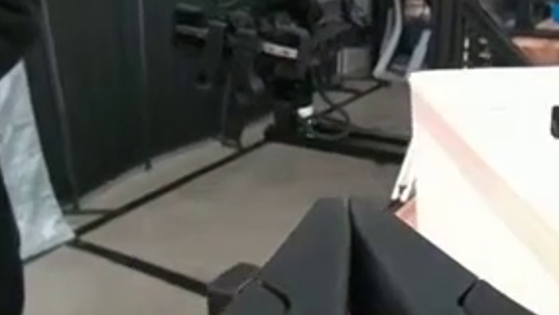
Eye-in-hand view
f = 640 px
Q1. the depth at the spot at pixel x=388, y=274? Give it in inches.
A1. About 3.2 inches

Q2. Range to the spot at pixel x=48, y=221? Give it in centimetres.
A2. About 245.5 centimetres

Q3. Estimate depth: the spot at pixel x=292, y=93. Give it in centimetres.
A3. About 93.8 centimetres

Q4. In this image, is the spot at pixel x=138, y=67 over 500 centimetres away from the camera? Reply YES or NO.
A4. NO

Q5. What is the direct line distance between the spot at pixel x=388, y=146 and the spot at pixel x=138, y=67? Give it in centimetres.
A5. About 211.7 centimetres

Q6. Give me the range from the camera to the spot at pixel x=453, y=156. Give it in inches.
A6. About 13.3 inches

